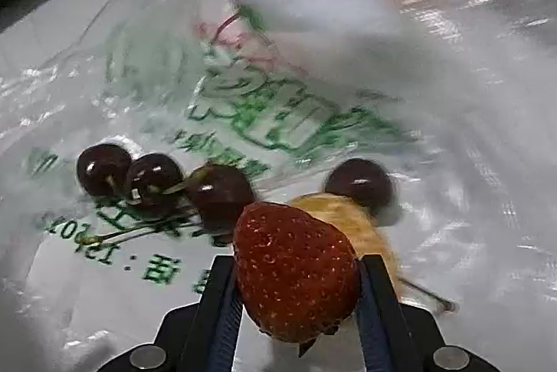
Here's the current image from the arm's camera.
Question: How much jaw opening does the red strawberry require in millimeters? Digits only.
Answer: 29

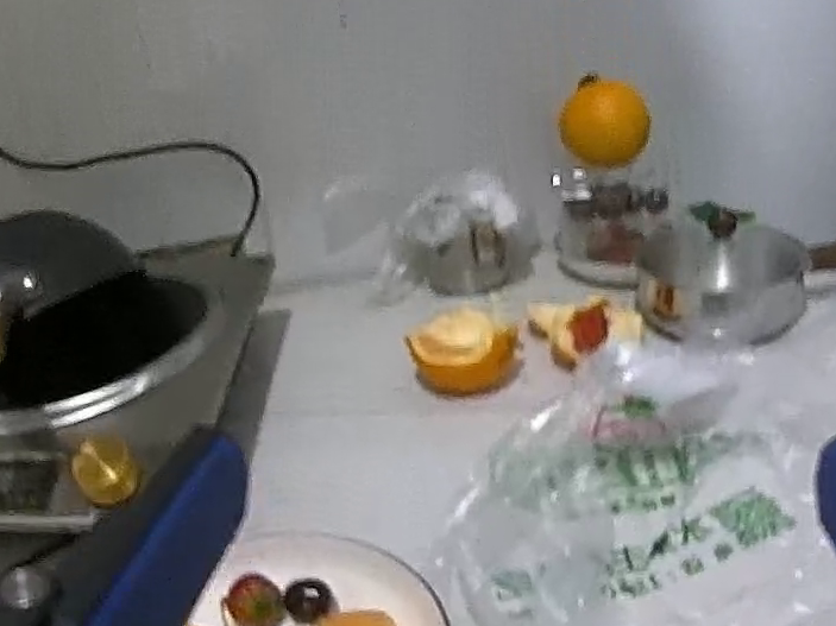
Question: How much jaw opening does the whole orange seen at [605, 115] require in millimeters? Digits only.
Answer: 90

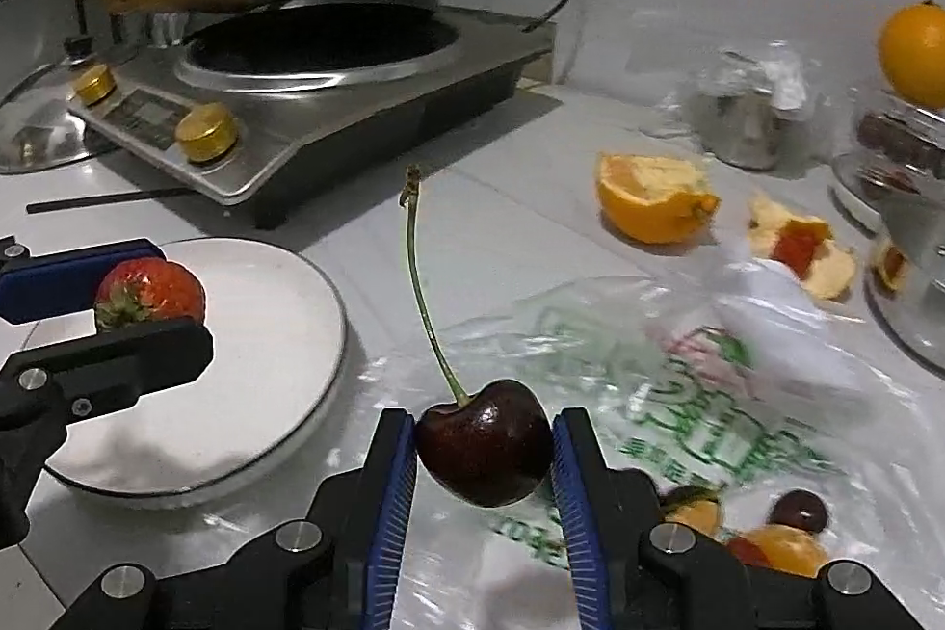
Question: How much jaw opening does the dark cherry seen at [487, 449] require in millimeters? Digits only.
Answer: 26

